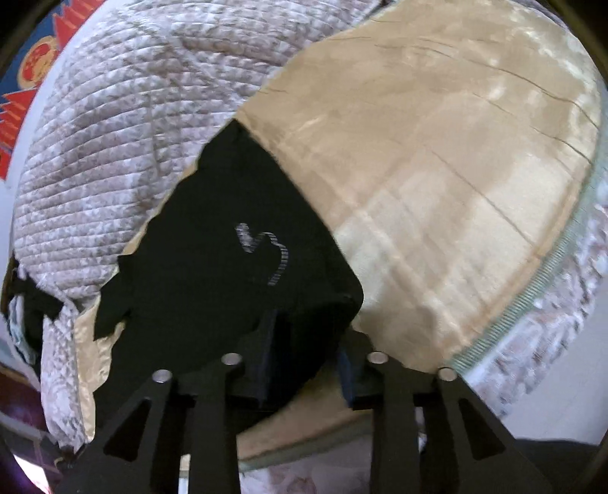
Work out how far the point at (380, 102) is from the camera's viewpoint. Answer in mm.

154 millimetres

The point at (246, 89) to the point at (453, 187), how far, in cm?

47.5 centimetres

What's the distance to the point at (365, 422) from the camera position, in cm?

8.7 centimetres

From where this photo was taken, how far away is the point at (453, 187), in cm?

9.7 centimetres

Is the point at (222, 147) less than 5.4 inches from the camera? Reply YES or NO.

NO

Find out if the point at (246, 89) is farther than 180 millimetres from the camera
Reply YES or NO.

YES

